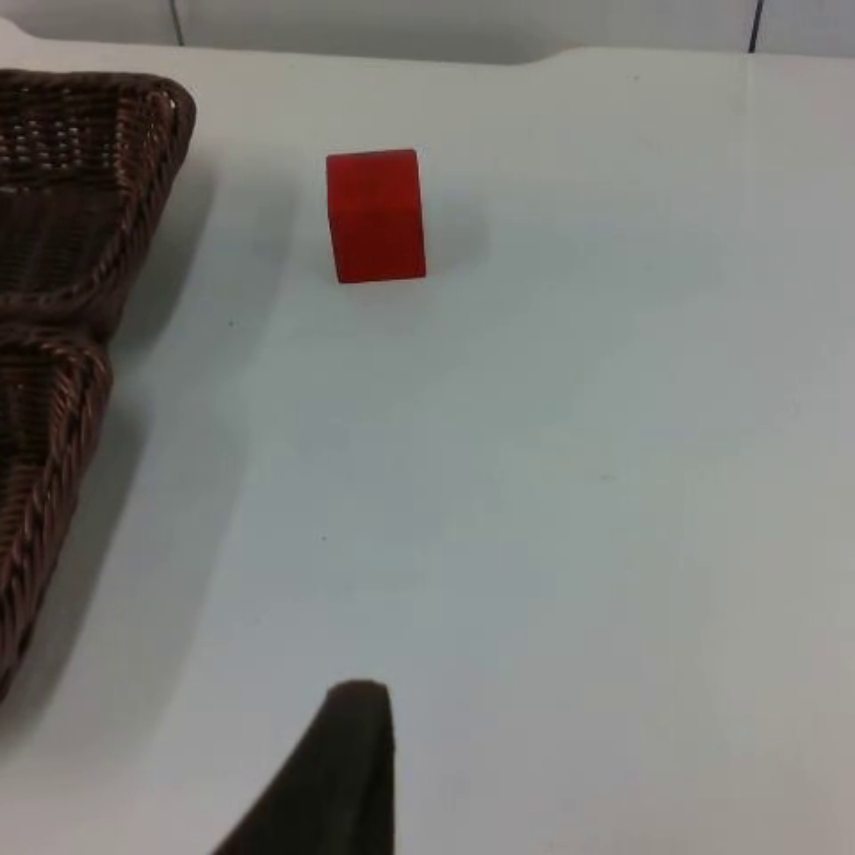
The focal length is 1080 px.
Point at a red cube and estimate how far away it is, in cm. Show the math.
Pixel: (373, 186)
Edge pixels: (371, 152), (380, 280)
Size in pixels = √((380 − 371)² + (280 − 152)²) = 128 px
True size ≈ 6.7 cm
Depth = focal length × true size / size in pixels = 1080 × 6.7 / 128 = 56.5 cm
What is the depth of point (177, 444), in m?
0.515
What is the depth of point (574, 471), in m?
0.496
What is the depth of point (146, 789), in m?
0.404
